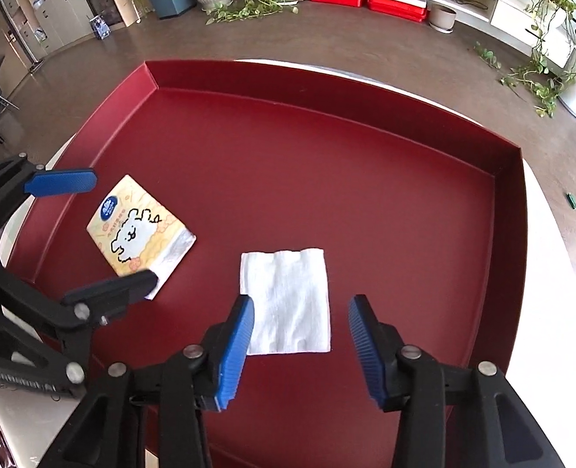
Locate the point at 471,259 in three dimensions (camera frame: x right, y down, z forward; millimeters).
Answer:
(118, 17, 143)

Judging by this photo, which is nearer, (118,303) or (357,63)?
(118,303)

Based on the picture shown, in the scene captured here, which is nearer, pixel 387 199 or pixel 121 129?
pixel 387 199

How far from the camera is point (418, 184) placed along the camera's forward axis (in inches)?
6.53

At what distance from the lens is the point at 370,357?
8.3 centimetres

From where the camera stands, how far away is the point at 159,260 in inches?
5.51

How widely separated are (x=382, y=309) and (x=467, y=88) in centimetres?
119.8

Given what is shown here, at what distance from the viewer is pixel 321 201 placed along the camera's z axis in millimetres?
168

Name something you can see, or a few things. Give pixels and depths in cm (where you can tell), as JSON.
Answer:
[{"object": "light worktop", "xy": [570, 280]}, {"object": "pack", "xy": [136, 230], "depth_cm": 14.7}]

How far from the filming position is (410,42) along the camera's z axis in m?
0.971

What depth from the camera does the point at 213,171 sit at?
18.6 centimetres

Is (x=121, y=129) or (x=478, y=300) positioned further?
(x=121, y=129)

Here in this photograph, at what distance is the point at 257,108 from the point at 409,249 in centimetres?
16.2

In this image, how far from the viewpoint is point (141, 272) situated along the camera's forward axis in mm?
117

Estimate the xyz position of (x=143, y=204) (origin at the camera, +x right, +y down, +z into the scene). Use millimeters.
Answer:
(-93, -19, 153)

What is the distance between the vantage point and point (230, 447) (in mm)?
117

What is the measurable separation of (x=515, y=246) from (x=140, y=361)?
242 mm

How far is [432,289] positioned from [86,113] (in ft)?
5.593
